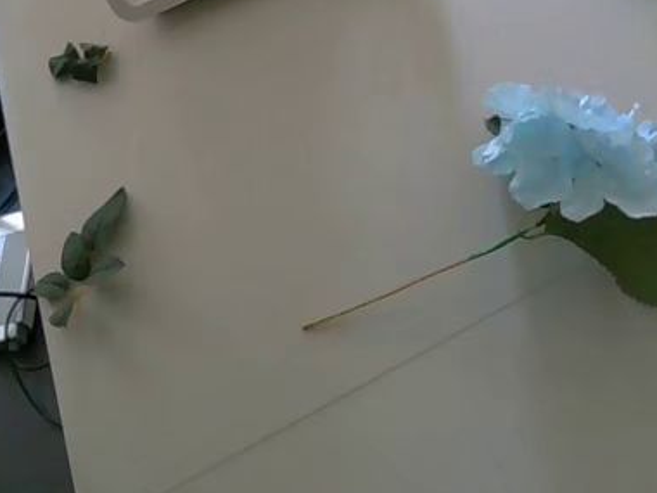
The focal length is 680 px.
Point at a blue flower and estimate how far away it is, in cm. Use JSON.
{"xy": [576, 154], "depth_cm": 43.5}
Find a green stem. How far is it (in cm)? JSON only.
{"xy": [524, 234], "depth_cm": 50.8}
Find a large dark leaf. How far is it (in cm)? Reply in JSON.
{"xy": [650, 262], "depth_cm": 46.0}
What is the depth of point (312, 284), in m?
0.542
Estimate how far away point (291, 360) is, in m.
0.512
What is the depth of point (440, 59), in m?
0.629
